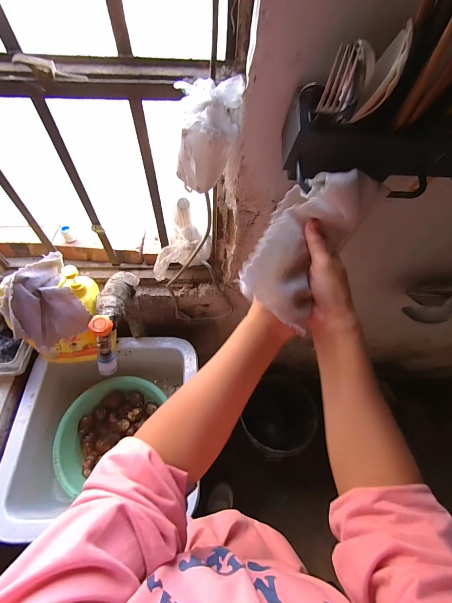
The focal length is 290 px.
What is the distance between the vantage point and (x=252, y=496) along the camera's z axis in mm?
1372

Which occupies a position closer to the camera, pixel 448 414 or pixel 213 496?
pixel 213 496

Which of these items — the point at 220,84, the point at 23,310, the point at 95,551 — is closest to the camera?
the point at 95,551

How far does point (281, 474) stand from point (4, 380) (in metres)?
1.227

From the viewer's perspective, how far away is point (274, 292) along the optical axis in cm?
31.5

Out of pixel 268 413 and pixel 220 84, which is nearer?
pixel 220 84

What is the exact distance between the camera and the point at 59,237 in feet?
2.477

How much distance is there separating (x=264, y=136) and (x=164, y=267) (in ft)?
1.176

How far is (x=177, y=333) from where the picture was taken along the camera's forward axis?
2.971 ft

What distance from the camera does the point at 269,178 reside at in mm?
448

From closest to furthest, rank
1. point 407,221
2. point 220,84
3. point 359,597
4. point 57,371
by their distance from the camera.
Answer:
point 359,597
point 220,84
point 407,221
point 57,371

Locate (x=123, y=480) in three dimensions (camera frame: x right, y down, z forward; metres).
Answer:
(-0.094, 0.164, 0.263)

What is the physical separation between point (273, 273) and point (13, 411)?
0.801m

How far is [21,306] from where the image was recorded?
0.575 meters

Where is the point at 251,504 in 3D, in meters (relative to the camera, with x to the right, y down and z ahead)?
(0.121, 0.962, 1.362)

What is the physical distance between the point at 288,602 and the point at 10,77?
61.9cm

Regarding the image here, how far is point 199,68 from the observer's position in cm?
38.3

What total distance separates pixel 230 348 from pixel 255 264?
10.4 cm

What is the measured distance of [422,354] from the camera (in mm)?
1192

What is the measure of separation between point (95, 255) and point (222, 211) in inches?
16.02

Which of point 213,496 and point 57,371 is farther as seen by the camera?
point 213,496

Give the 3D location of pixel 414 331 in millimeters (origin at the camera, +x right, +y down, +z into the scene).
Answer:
(727, 117, 1106)

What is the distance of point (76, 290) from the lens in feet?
2.027
